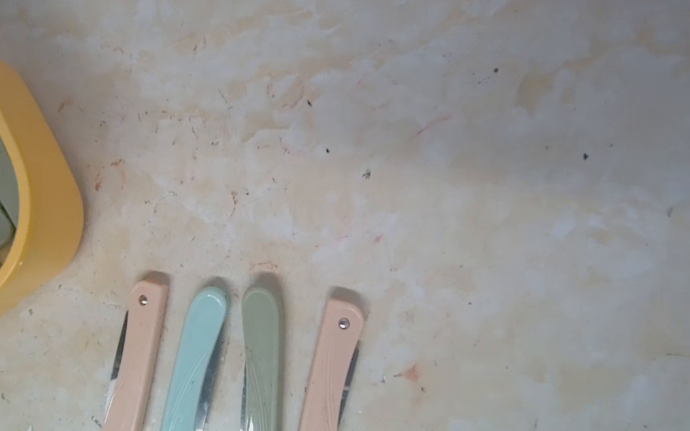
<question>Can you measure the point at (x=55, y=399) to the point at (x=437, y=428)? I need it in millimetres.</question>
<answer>~164mm.</answer>
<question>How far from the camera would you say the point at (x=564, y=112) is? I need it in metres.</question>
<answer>~0.174m.</answer>
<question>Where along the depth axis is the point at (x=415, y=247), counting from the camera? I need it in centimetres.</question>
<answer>~17.1cm.</answer>
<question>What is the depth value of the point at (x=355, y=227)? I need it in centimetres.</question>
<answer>~17.1cm.</answer>
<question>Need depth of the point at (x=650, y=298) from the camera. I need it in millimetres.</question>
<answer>~176mm.</answer>
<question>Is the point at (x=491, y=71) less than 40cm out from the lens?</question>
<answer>Yes.</answer>
